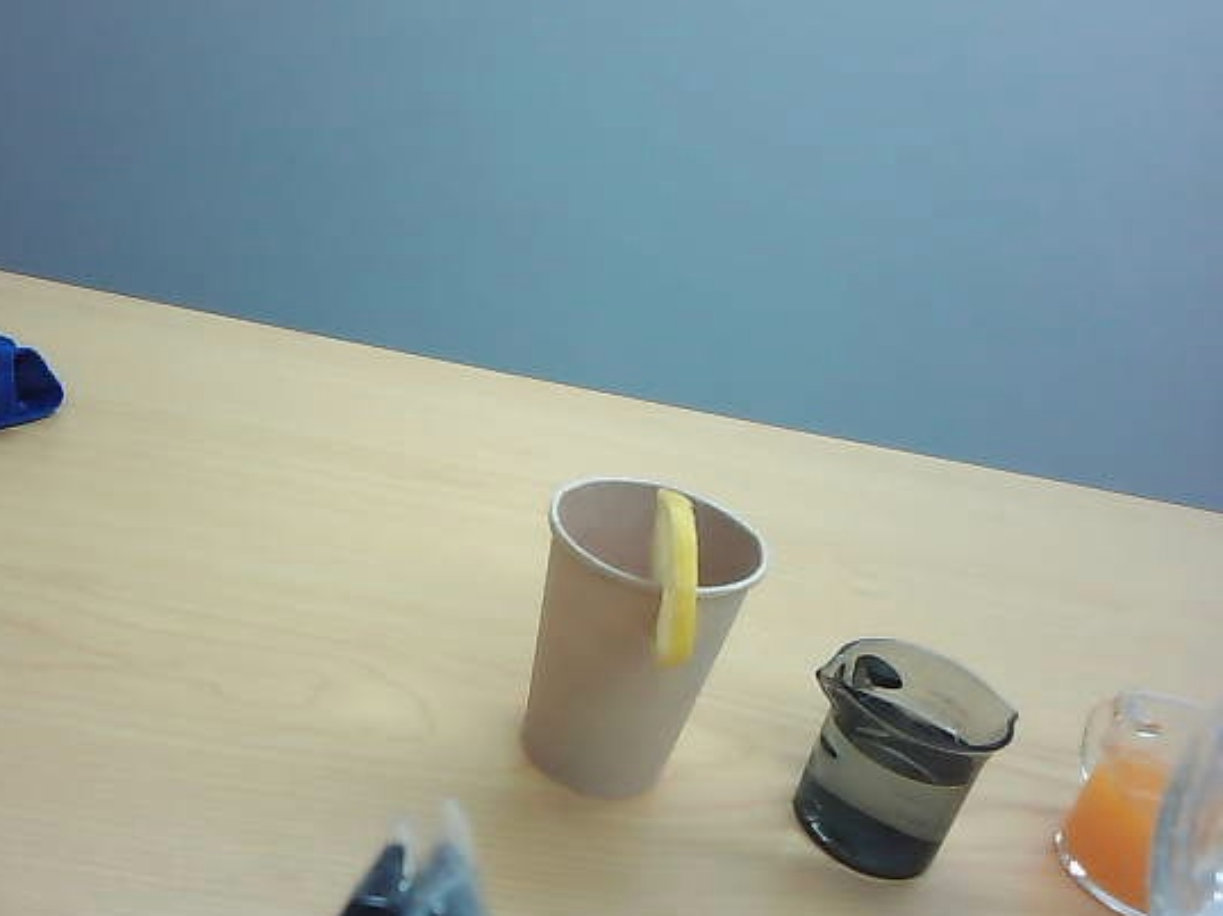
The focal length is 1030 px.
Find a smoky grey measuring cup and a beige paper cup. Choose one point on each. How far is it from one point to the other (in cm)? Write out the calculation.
Smoky grey measuring cup: pixel (899, 758), depth ~ 33.3 cm
Beige paper cup: pixel (630, 639), depth ~ 31.8 cm
Gap across the image ~ 9.6 cm
Depth gap = 33.3 - 31.8 = 1.5 cm
Total distance = sqrt(gap across the image**2 + depth gap**2) = sqrt(9.6**2 + 1.5**2) = 9.7 cm
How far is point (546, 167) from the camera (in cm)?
71.6
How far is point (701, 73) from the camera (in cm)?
69.7
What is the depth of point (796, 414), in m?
0.790
